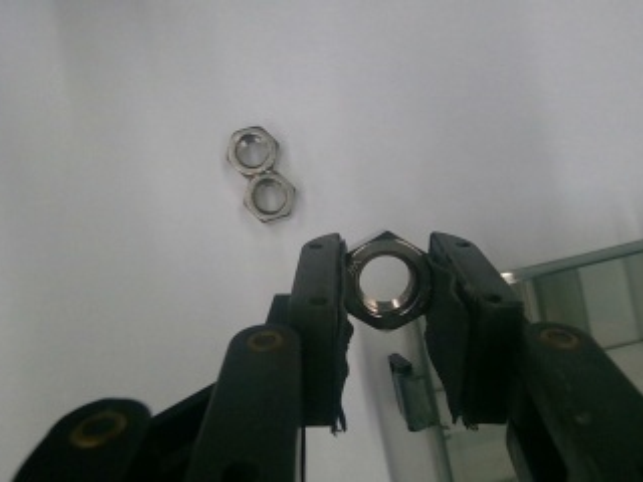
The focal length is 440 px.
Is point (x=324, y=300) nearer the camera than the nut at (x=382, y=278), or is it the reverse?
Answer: Point (x=324, y=300).
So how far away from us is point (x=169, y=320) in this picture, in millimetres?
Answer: 196 mm.
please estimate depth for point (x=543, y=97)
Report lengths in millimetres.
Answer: 197 mm.
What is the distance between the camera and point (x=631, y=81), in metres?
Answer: 0.197 m.
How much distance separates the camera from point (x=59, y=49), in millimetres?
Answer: 198 mm.
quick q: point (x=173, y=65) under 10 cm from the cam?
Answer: No.
